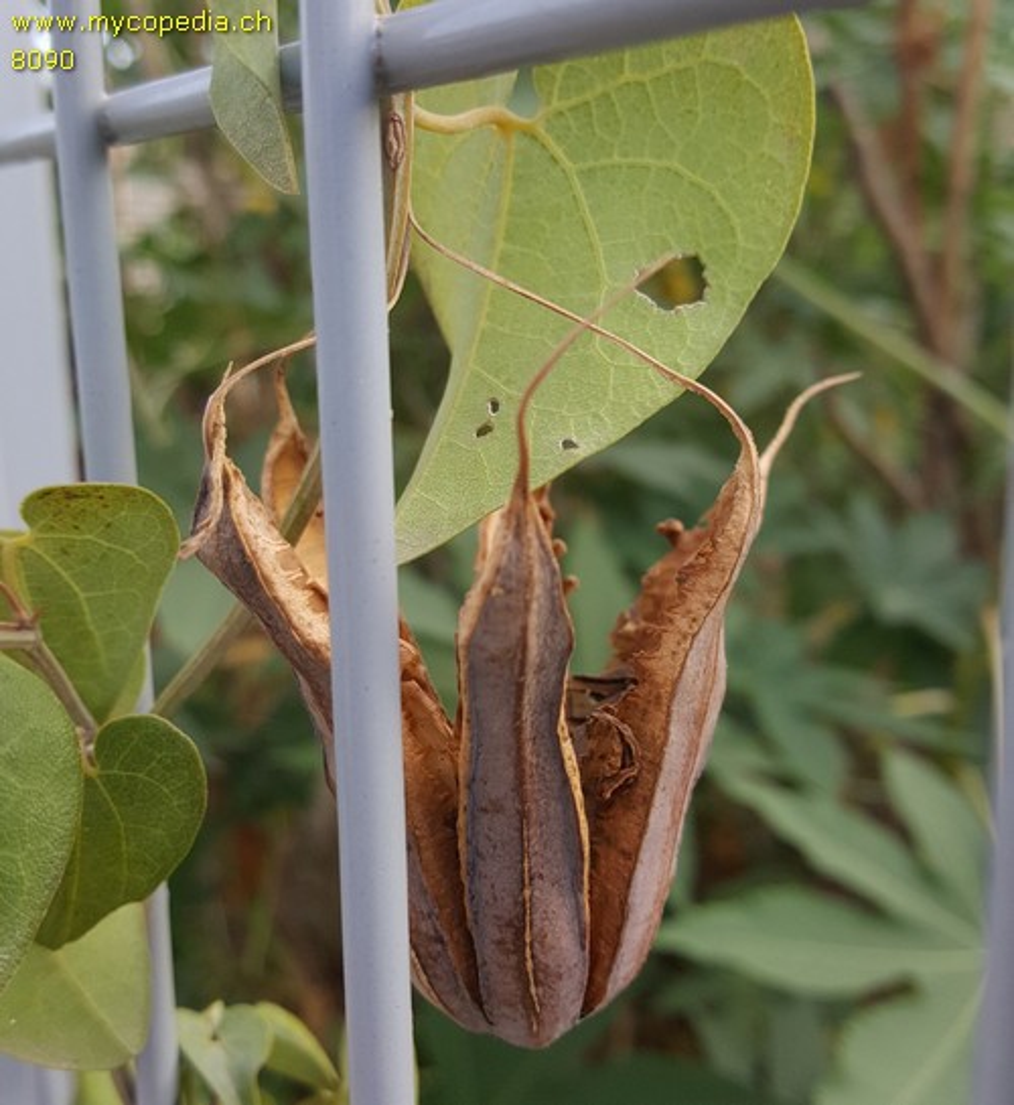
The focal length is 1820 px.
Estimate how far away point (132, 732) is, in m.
0.148
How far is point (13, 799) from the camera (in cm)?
14.0
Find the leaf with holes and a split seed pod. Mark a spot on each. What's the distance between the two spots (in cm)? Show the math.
Leaf with holes: pixel (593, 236), depth ≈ 13.9 cm
Split seed pod: pixel (520, 730), depth ≈ 12.3 cm
Offset across the image ≈ 3.7 cm
Depth offset = 13.9 - 12.3 = 1.6 cm
Straight-line distance = sqrt(offset across the image^2 + depth offset^2) = sqrt(3.7^2 + 1.6^2) = 4.0 cm
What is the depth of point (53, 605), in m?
0.154
